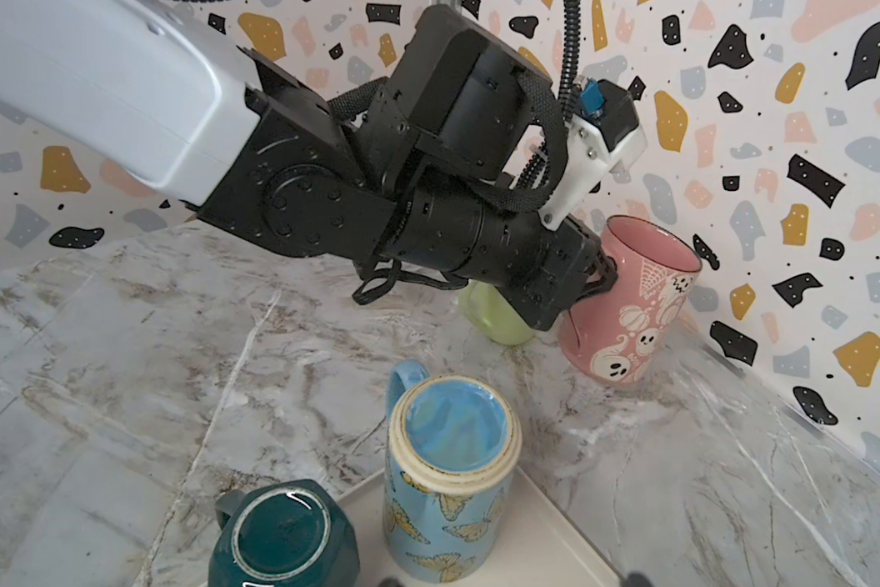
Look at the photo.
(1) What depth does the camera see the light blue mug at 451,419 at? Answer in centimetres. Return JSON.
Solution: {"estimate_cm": 35.6}
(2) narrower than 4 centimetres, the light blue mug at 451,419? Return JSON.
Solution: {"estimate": false}
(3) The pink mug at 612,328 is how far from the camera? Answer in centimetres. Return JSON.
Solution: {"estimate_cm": 46.2}
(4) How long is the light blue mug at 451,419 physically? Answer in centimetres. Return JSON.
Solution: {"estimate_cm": 13.2}
